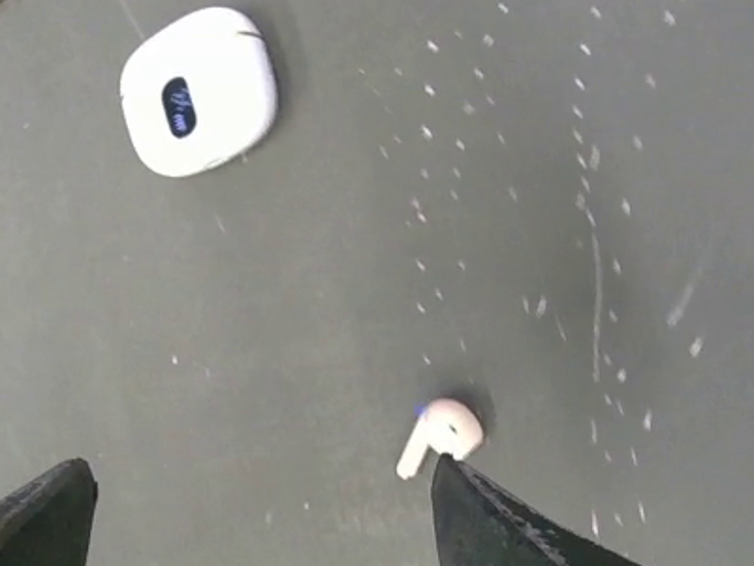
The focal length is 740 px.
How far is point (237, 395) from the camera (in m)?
0.263
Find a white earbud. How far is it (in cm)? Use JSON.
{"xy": [446, 425], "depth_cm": 21.1}
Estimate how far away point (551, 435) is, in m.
0.207
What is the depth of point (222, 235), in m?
0.256
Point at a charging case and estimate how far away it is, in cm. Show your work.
Location: (196, 87)
Edges: (166, 28), (230, 158)
Size in the image = √((230 - 166)² + (158 - 28)²) = 145 px
Actual size ≈ 4.5 cm
Distance = focal length · actual size / size in the image = 740 · 4.5 / 145 = 23.0 cm
